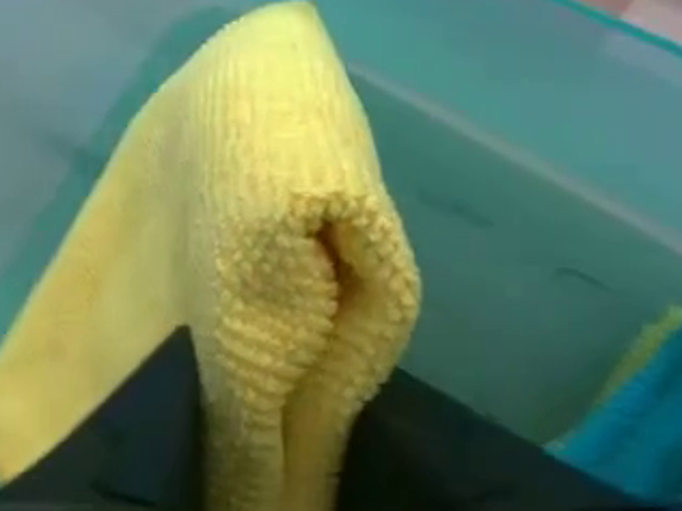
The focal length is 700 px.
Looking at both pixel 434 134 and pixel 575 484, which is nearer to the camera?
pixel 575 484

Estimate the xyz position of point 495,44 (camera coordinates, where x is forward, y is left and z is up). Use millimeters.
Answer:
(192, -39, 55)

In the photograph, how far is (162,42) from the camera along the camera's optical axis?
8.32 inches

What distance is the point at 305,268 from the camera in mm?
77

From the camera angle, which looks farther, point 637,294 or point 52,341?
point 637,294

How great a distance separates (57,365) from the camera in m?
0.148

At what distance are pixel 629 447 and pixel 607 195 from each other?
71mm

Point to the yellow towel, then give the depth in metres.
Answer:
[210, 261], 0.079 metres

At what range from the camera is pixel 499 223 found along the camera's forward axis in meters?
0.183

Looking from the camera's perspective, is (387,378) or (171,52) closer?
(387,378)

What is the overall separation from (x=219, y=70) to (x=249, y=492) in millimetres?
60

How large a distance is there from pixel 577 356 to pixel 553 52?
2.98 inches

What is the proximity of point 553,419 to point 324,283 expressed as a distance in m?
0.111

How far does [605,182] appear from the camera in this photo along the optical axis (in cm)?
18.0

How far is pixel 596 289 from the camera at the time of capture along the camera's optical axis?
176 millimetres

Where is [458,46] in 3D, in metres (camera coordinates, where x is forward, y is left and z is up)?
(0.193, -0.030, 0.056)

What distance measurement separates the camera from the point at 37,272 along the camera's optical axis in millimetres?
205

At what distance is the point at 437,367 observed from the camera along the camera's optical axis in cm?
17.9
